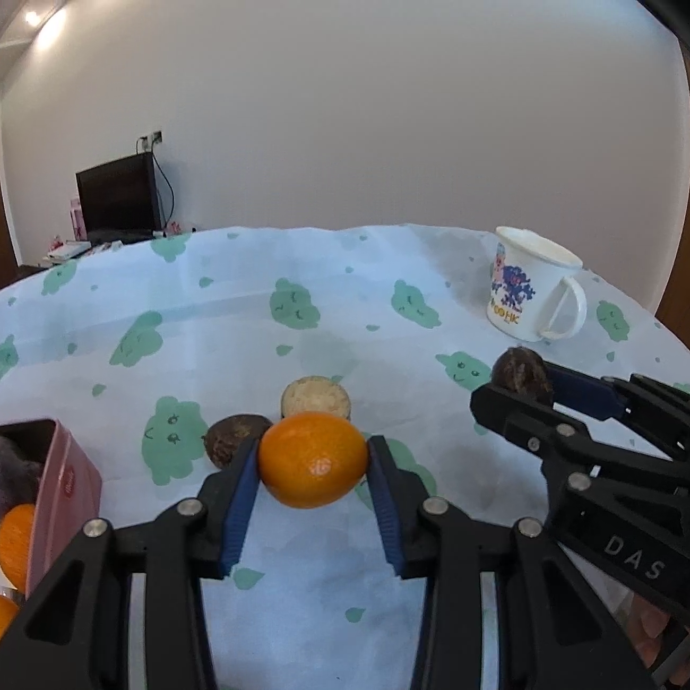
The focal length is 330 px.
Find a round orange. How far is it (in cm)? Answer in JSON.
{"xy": [311, 458], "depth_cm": 10.1}
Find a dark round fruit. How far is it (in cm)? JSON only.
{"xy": [229, 432], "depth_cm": 16.1}
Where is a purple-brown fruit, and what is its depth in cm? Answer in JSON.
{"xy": [518, 370], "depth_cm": 11.7}
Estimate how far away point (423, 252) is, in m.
0.34
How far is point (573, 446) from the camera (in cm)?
7.3
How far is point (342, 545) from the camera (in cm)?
13.5
